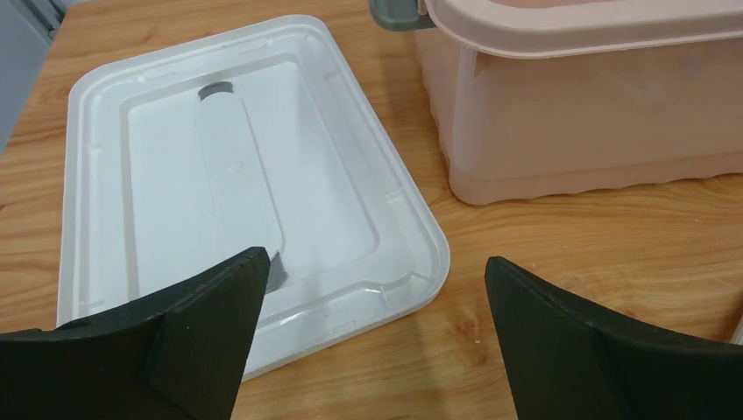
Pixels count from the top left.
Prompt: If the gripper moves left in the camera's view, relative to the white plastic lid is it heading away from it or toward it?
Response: toward it

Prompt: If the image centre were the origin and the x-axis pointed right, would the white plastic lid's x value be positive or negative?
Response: negative

